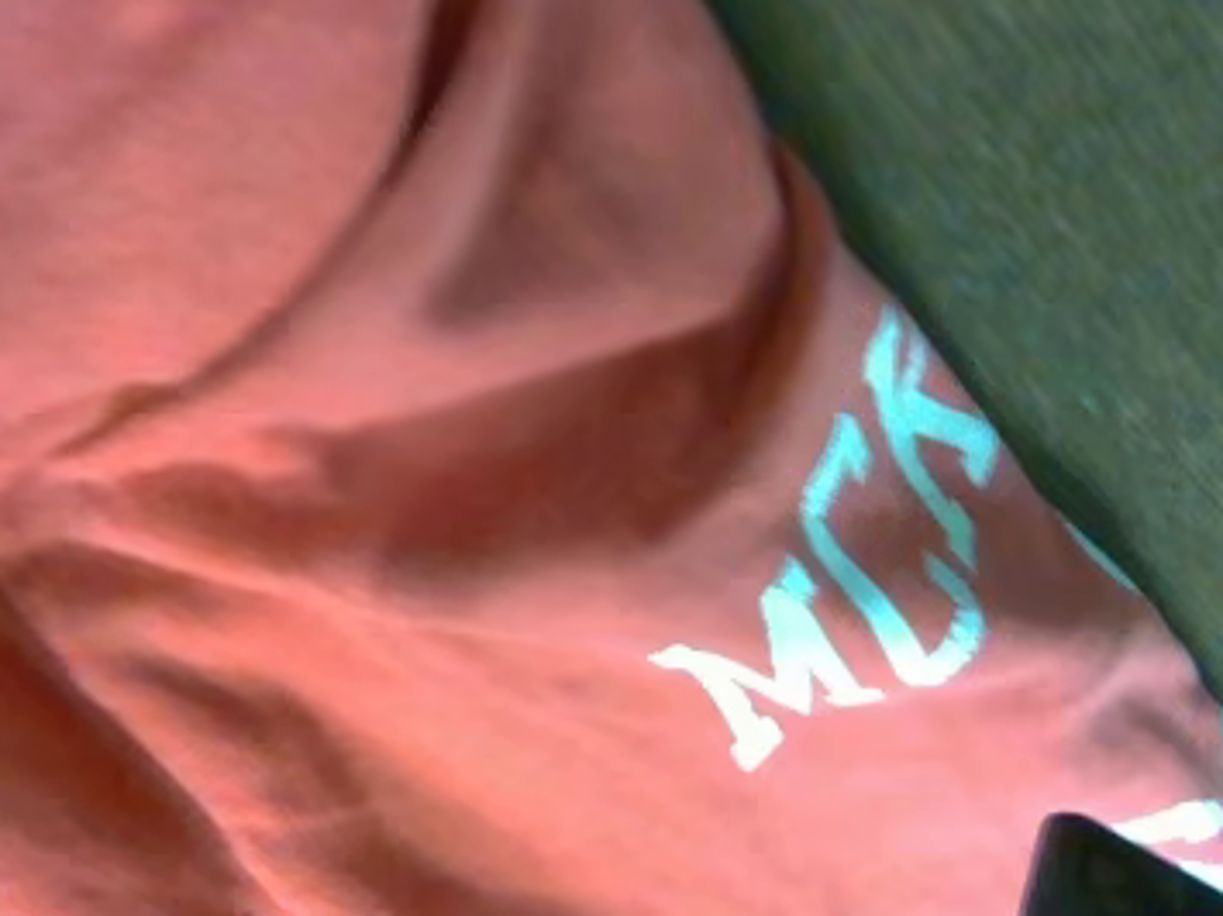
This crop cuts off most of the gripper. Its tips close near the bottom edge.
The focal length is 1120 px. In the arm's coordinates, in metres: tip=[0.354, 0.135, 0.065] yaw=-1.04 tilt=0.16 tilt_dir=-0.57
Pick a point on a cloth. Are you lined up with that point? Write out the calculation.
Cloth: pixel (270, 452)
Spot straight below the gripper: (434, 529)
Offset right in the picture: about -0.023 m
Offset up in the picture: about 0.012 m
Picture right, in the arm's axes = (cos(yaw), sin(yaw)) = (cos(-1.04), sin(-1.04)) = (0.506, -0.862)
Picture up, in the arm's axes = (-sin(yaw), cos(yaw)) = (0.862, 0.506)
Move = offset right * picture right + offset up * picture up = -0.023 * (0.506, -0.862) + 0.012 * (0.862, 0.506) = (-0.001, 0.026) m
Goal = tip + move = (0.354, 0.135) + (-0.001, 0.026) = (0.353, 0.161) m
Length of the move = sqrt((-0.001)^2 + 0.026^2) = 0.026 m
Lined up (within 0.02 m)? 0.026 >= 0.02, so no
